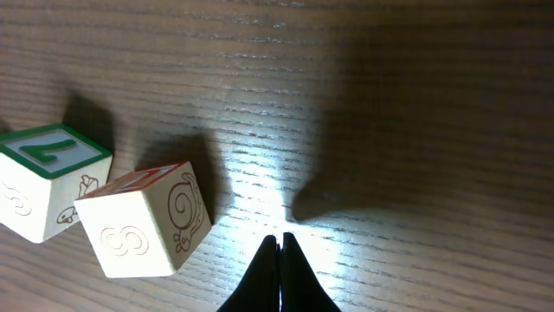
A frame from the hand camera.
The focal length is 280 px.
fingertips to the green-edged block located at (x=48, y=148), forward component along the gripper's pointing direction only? about 2.4 centimeters
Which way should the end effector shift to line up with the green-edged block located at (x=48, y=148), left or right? left
